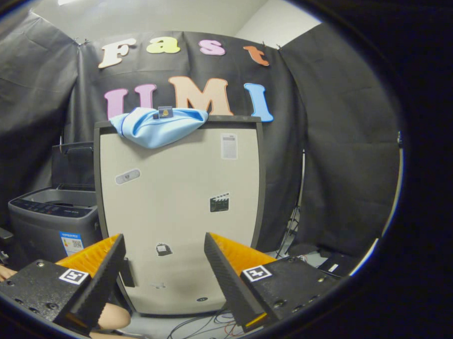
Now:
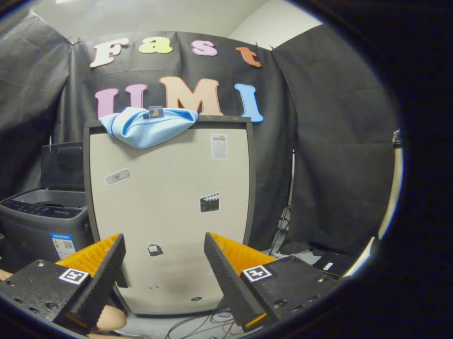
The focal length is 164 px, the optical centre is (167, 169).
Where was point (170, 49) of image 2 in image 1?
[177, 49]
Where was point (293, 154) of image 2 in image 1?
[303, 154]
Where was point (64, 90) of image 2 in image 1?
[74, 91]
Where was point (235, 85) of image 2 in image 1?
[245, 85]
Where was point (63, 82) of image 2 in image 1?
[72, 83]
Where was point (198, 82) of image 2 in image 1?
[207, 81]
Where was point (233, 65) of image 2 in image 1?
[242, 64]
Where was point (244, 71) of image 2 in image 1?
[252, 70]
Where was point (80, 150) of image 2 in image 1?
[91, 150]
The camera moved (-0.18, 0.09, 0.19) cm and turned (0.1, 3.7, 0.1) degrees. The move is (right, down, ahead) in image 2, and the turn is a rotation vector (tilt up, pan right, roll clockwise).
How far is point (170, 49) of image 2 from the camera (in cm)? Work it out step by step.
In image 1: (177, 49)
Lens distortion: too large to triangulate
Estimated depth ~ 73.1 cm
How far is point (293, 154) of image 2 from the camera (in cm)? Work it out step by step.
In image 1: (303, 154)
Lens distortion: too large to triangulate
Estimated depth ~ 79.0 cm
